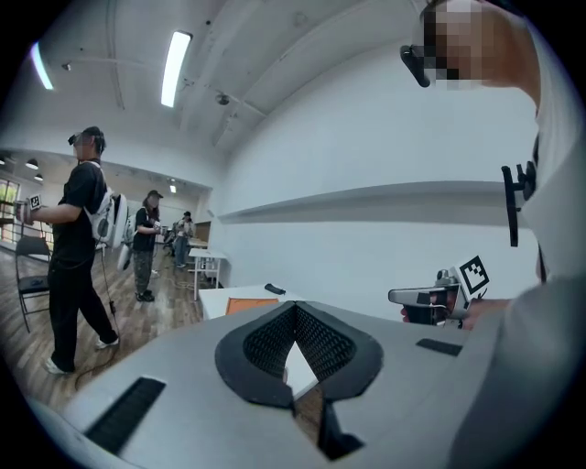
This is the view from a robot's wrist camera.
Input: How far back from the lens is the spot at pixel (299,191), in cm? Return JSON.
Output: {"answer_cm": 103.1}
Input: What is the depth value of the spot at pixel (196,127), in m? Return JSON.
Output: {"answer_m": 2.159}
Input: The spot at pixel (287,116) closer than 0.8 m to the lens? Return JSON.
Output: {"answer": false}
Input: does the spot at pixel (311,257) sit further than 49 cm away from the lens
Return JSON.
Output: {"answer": true}
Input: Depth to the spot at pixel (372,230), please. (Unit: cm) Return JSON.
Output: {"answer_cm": 77.9}
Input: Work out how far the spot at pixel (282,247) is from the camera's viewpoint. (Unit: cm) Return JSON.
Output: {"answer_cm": 134.7}
